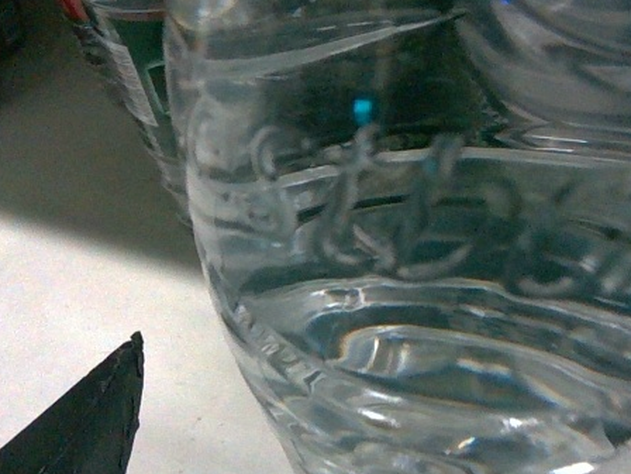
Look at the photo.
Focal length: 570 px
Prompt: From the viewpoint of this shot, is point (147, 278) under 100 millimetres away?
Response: no

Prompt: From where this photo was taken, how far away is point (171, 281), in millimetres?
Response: It's about 243 millimetres away.

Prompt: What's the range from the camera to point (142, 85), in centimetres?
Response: Around 17.7 centimetres.

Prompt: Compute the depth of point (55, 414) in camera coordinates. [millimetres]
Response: Point (55, 414) sits about 79 millimetres away.

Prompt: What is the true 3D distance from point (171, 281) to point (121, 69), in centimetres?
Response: It comes to 9.7 centimetres.

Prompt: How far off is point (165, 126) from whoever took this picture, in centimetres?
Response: 18.8 centimetres from the camera.

